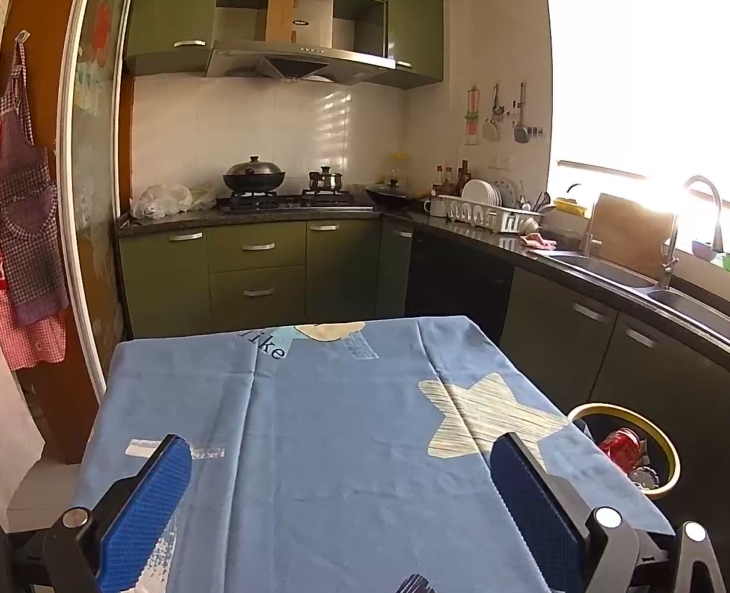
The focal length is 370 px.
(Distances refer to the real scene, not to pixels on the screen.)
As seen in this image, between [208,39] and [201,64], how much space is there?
23.7 cm

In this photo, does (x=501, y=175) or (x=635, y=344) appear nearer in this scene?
(x=635, y=344)

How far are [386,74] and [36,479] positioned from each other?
8.499 feet

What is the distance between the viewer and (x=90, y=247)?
96.6 centimetres

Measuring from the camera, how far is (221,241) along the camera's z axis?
59.48 inches

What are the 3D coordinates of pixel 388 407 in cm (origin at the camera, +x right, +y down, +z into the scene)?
(3.0, 13.6, 44.5)

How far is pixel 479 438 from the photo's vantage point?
1.287 ft

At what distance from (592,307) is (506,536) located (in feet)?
2.622

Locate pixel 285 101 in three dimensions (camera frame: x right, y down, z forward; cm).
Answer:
(-43.0, -114.1, 189.3)

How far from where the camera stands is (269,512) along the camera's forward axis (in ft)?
0.908

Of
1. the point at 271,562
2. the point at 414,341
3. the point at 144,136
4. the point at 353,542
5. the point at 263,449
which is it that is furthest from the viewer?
the point at 144,136

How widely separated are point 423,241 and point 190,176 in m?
1.280

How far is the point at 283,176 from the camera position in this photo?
175.3cm

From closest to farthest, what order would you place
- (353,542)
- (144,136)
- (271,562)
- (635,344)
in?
1. (271,562)
2. (353,542)
3. (635,344)
4. (144,136)

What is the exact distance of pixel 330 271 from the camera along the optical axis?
1.785 meters

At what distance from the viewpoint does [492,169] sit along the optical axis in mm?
1782

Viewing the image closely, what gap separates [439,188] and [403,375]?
1.598 m

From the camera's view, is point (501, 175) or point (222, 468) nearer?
point (222, 468)

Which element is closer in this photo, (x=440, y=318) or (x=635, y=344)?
(x=440, y=318)

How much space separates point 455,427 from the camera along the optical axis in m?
0.411

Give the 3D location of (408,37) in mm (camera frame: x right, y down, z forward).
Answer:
(270, -1467, 1703)

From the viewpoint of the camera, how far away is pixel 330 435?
386 mm

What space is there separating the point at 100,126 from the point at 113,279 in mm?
642
